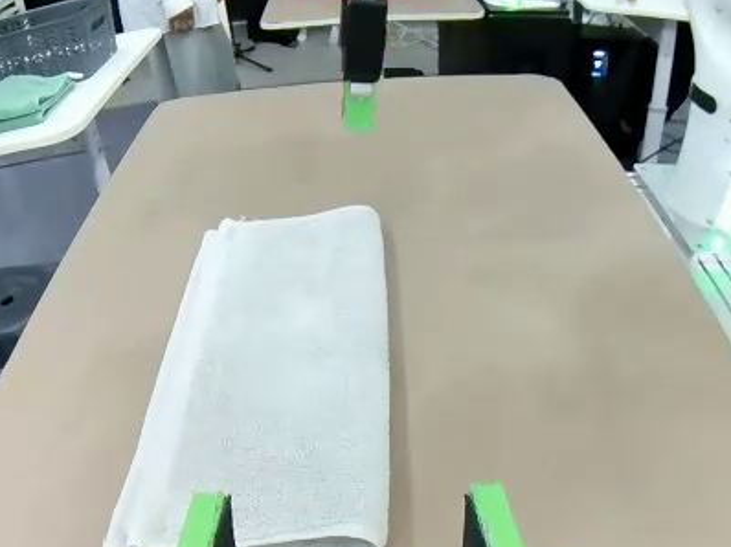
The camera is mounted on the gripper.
The distance between the lens and the pale blue-green towel at (21, 100) is 38.0 inches.
In this image, the depth of the surface at (682, 61) is roughly 83.6 inches.
The distance from the camera to the surface at (239, 254) is 23.7 inches.
The surface at (111, 514) appears at a camera distance of 15.0 inches.
The surface at (146, 237) lies at roughly 25.4 inches from the camera.
